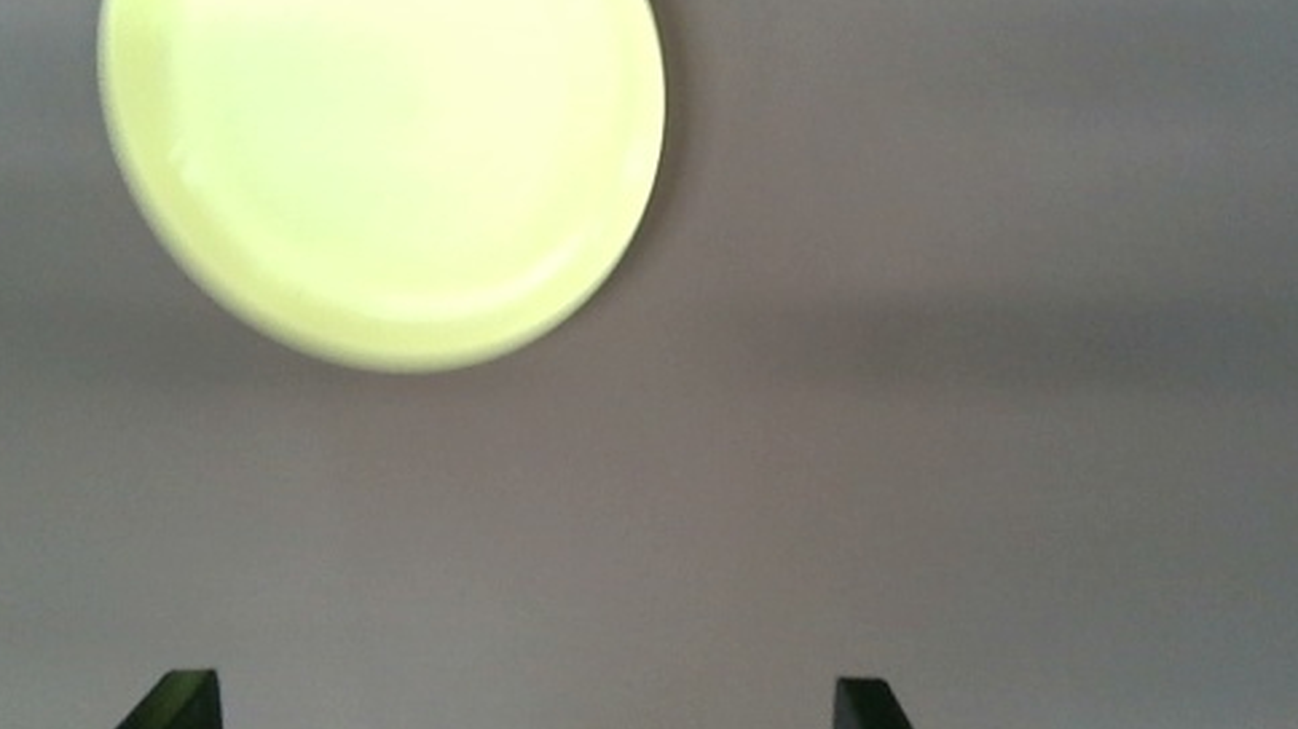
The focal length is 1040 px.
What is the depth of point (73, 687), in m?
0.476
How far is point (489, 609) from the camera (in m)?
0.432
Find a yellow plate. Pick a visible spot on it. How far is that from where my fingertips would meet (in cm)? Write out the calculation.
Where the fingertips would meet: at (539, 703), depth ≈ 16.4 cm
Yellow plate: at (382, 87), depth ≈ 34.5 cm
Forward = object depth - fingertip depth = 34.5 - 16.4 = 18.1 cm
Right of the fingertips ≈ -6.4 cm
Down from the fingertips ≈ -13.9 cm
Total distance = √(forward² + right² + down²) = √(18.1² + (-6.4)² + (-13.9)²) = 23.7 cm
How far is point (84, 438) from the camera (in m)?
0.420
